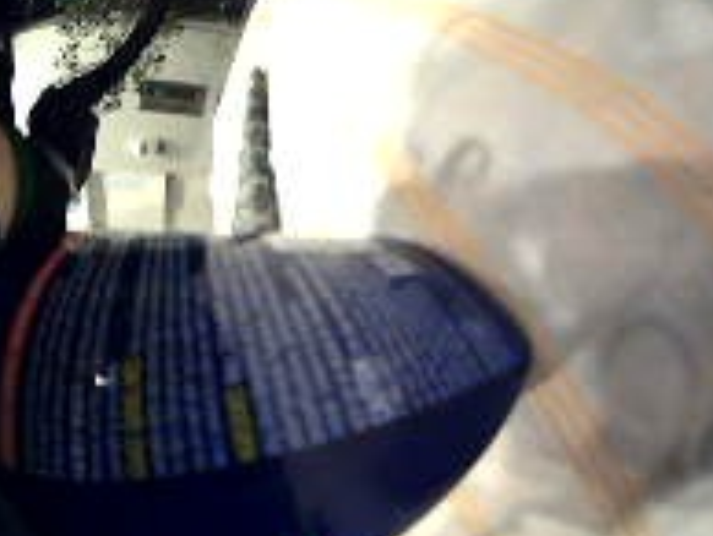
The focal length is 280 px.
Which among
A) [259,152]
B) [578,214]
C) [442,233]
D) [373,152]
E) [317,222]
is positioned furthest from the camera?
[259,152]

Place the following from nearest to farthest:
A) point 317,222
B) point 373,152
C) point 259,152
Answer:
point 373,152 < point 317,222 < point 259,152

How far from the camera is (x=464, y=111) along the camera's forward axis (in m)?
0.091

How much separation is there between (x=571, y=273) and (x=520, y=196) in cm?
2.8

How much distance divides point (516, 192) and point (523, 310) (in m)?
0.037

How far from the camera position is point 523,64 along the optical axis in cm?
6.8

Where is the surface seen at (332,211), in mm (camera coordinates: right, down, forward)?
(-15, -36, 173)

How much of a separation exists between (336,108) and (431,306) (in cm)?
14.9

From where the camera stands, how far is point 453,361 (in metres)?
0.065

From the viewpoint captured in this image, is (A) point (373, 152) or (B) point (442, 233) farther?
(A) point (373, 152)

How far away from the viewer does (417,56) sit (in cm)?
10.6

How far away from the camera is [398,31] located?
0.112 meters

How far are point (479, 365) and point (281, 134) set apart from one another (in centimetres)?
26.6

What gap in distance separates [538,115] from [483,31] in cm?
4.4

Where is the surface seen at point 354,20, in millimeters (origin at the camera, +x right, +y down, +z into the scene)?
(1, -167, 143)

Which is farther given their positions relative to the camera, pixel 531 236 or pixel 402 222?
pixel 402 222

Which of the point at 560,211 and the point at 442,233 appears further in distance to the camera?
the point at 442,233

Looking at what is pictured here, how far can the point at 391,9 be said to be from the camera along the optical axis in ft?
0.374

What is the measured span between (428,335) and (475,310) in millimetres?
23

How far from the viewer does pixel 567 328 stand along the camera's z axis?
2.64 inches

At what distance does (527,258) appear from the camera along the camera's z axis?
0.077 m

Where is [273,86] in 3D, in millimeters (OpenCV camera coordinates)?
(-99, -220, 286)

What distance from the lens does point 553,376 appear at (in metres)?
0.070
